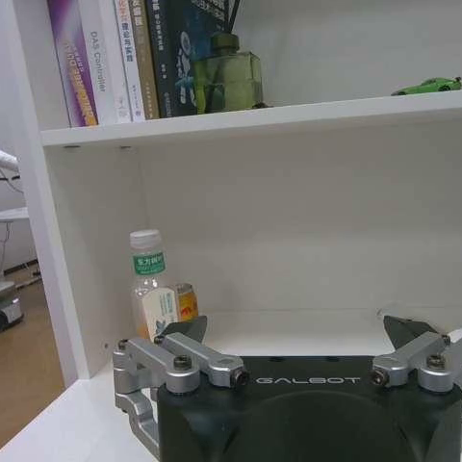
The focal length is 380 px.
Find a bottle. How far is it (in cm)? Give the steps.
Location: (227, 77)
Opposite edges: (194, 75), (260, 68)
Span in the image = sqrt((260 - 194)^2 + (75 - 68)^2) = 66 px
Physical span ≈ 9.5 cm
Depth = focal length * physical span / span in the image = 380 * 9.5 / 66 = 54.7 cm
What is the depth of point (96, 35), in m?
0.487
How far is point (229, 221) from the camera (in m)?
0.706
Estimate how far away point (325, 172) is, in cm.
65.8
